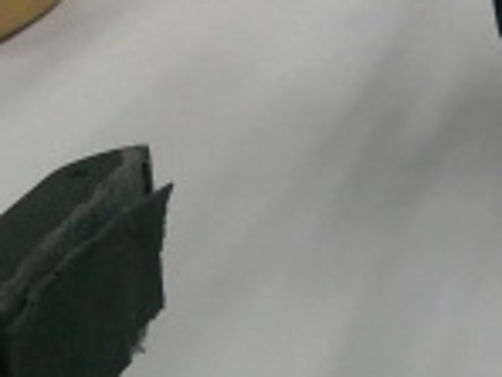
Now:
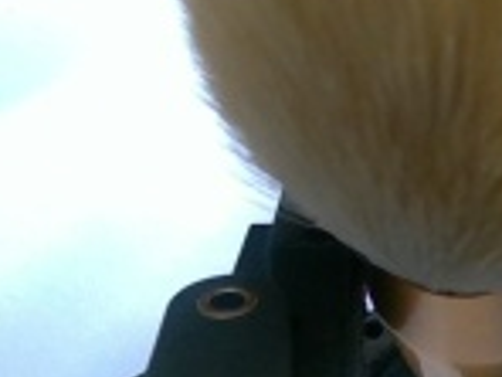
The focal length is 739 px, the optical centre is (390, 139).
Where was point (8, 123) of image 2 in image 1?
[131, 27]
